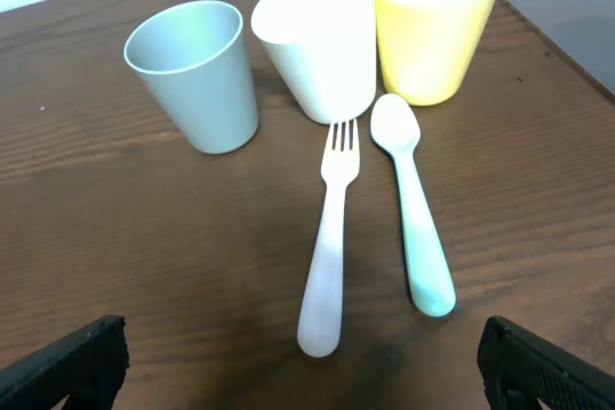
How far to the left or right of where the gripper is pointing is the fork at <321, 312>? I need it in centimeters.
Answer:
Right by 1.3 cm
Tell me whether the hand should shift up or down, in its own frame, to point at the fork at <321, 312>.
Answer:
Down
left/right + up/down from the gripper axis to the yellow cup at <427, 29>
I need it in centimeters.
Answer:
Right by 7.7 cm; up by 7.0 cm
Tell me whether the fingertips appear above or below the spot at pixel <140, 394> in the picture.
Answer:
Above
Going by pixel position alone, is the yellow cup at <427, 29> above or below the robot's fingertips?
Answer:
Above
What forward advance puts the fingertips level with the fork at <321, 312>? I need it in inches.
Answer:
3.0 in
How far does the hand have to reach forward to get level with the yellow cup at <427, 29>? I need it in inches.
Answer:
6.7 in
